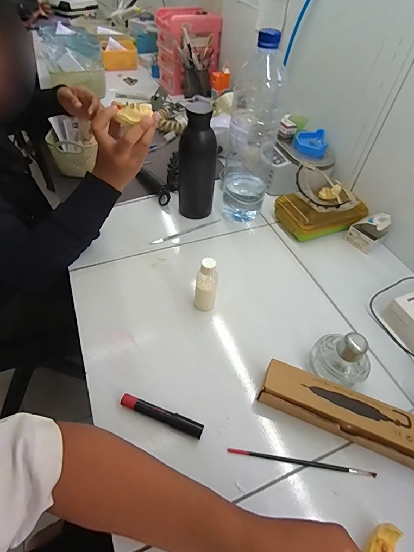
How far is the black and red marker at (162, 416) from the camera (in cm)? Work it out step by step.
Opposite edges: (122, 397), (202, 433)
Actual size across the line of sight: about 11.0 cm
Size in pixels = sqrt((202 - 122)^2 + (433 - 397)^2) = 88 px
Focal length: about 310 px
Depth = focal length * actual size / size in pixels = 310 * 11.0 / 88 = 38.8 cm
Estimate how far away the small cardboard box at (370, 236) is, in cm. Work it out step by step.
Opposite edges: (354, 246), (387, 213)
Actual size across the line of sight: about 9.2 cm
Size in pixels = sqrt((387 - 354)^2 + (246 - 213)^2) = 47 px
Depth = focal length * actual size / size in pixels = 310 * 9.2 / 47 = 60.7 cm
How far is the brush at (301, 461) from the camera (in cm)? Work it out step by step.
Opposite edges: (227, 451), (376, 475)
Actual size across the line of sight: about 18.0 cm
Size in pixels = sqrt((376 - 227)^2 + (475 - 451)^2) = 151 px
Depth = focal length * actual size / size in pixels = 310 * 18.0 / 151 = 37.0 cm
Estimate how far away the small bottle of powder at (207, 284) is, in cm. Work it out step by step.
Opposite edges: (209, 257), (204, 311)
Actual size across the line of sight: about 8.3 cm
Size in pixels = sqrt((209 - 204)^2 + (311 - 257)^2) = 54 px
Depth = focal length * actual size / size in pixels = 310 * 8.3 / 54 = 47.6 cm
